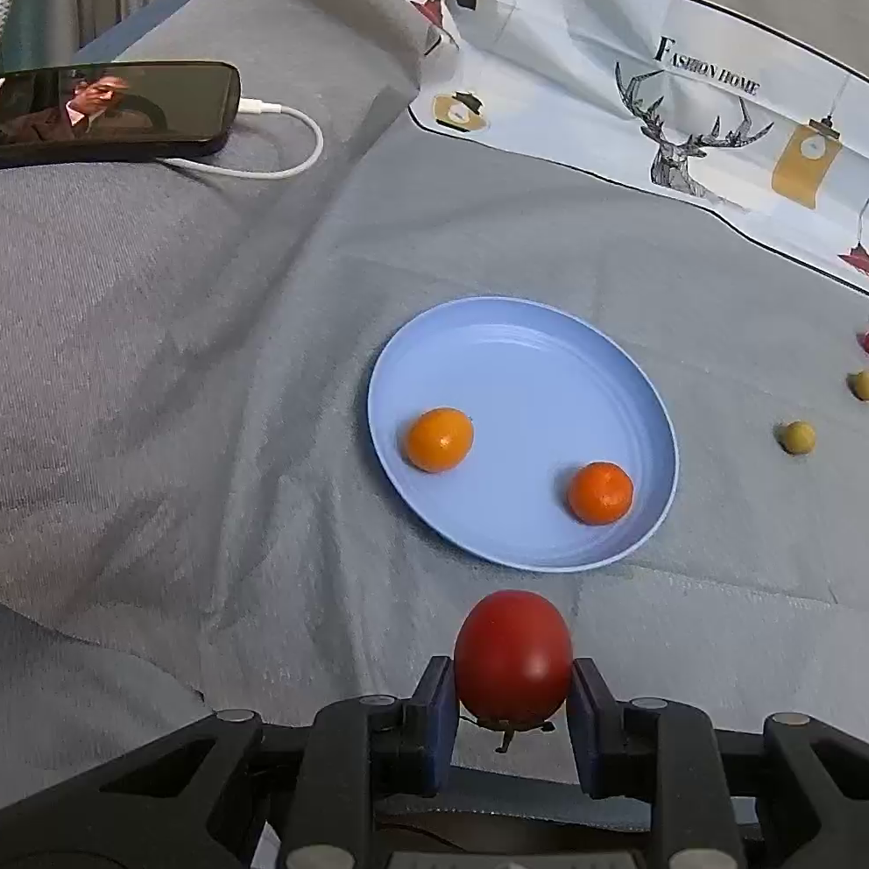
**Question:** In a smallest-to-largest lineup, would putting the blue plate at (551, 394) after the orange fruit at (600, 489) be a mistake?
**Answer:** No.

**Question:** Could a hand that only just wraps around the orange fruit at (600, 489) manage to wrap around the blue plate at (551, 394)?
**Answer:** No.

